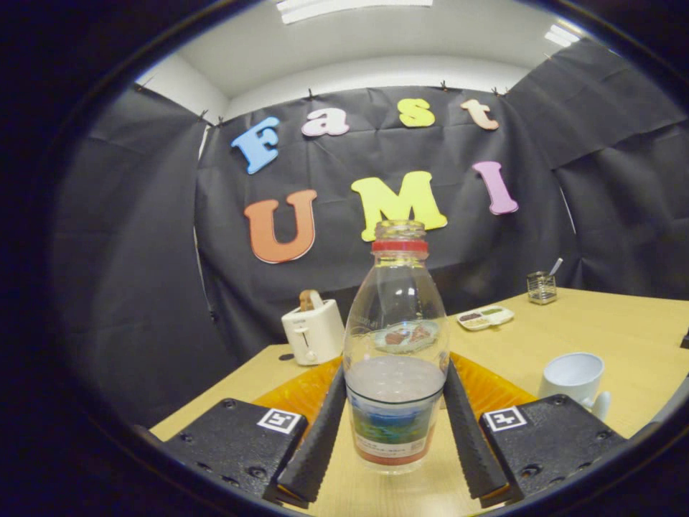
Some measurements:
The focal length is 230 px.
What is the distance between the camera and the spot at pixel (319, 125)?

97.4 cm or so.

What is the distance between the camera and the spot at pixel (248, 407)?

6.9 cm or so.

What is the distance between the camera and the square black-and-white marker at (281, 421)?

6.3 cm or so.

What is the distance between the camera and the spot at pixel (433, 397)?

8.7 cm or so.

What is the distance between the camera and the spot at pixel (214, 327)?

84.1 cm or so.

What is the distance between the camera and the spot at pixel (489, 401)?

6.6 cm or so.

